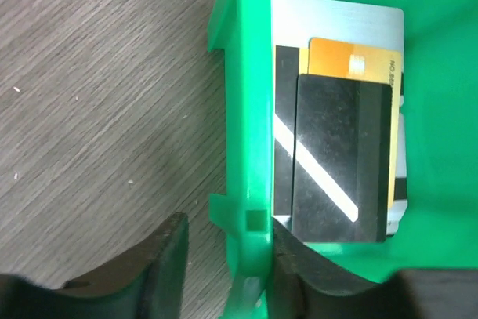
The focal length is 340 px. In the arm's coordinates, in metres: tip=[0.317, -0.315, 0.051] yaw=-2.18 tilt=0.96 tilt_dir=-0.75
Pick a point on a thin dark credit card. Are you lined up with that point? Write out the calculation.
Thin dark credit card: pixel (342, 106)
Spot straight below the gripper: (223, 222)
Offset right in the image: about 0.066 m
Offset up in the image: about 0.059 m
Image right, in the arm's axes = (cos(yaw), sin(yaw)) = (cos(-2.18), sin(-2.18)) = (-0.572, -0.820)
Image up, in the arm's axes = (-sin(yaw), cos(yaw)) = (0.820, -0.572)
Move = offset right * image right + offset up * image up = 0.066 * (-0.572, -0.820) + 0.059 * (0.820, -0.572) = (0.011, -0.088) m
Target = tip + move = (0.317, -0.315) + (0.011, -0.088) = (0.328, -0.403) m
Distance to move = sqrt(0.011^2 + (-0.088)^2) = 0.089 m
Lined up (within 0.02 m)? 0.089 >= 0.02, so no
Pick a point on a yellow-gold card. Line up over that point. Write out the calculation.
Yellow-gold card: pixel (340, 59)
Spot straight below the gripper: (223, 222)
Offset right in the image: about 0.065 m
Offset up in the image: about 0.084 m
Image right, in the arm's axes = (cos(yaw), sin(yaw)) = (cos(-2.18), sin(-2.18)) = (-0.572, -0.820)
Image up, in the arm's axes = (-sin(yaw), cos(yaw)) = (0.820, -0.572)
Move = offset right * image right + offset up * image up = 0.065 * (-0.572, -0.820) + 0.084 * (0.820, -0.572) = (0.032, -0.101) m
Target = tip + move = (0.317, -0.315) + (0.032, -0.101) = (0.349, -0.416) m
Distance to move = sqrt(0.032^2 + (-0.101)^2) = 0.106 m
Lined up before moving (within 0.02 m)? 0.106 >= 0.02, so no
